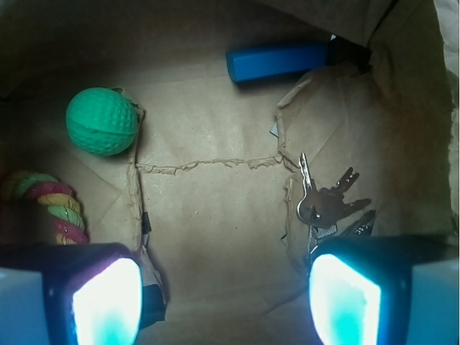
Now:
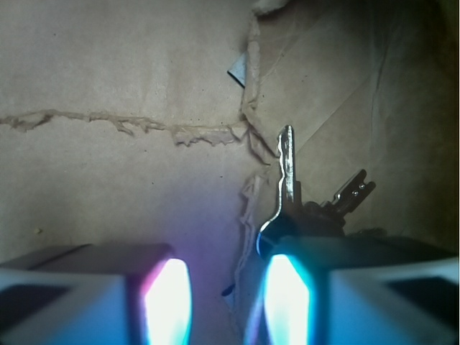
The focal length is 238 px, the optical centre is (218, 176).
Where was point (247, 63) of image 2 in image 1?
[278, 127]
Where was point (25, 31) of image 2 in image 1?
[180, 128]
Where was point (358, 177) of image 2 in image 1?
[348, 172]
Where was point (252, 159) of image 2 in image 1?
[287, 170]
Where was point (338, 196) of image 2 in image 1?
[338, 183]
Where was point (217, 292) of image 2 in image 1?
[278, 238]
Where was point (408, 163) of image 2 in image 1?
[374, 161]
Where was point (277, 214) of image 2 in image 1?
[305, 196]
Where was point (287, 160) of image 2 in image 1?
[304, 170]
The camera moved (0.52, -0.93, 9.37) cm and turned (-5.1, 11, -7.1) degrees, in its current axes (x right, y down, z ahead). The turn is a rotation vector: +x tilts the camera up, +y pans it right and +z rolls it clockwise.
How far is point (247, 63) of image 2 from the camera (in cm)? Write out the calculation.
Match in image 1: (278, 127)
Lens distortion: small
Without the rotation = (278, 127) rotated by (5.1, -11, 7.1) degrees = (239, 111)
Shift in y = 111 − 63 = 48 px
Pixels from centre = 111 − 176 = -65 px
Depth = (focal length × move down − pixels from centre × move ahead) / shift = (238 × (-0.93) − (-65) × 9.37) / 48 = (-221.34 − (-609.05)) / 48 = 387.71 / 48 = 8.1 cm
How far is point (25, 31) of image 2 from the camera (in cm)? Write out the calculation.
Match in image 1: (180, 128)
Lens distortion: too large to triangulate
Depth by eye ≈ 6.5 cm
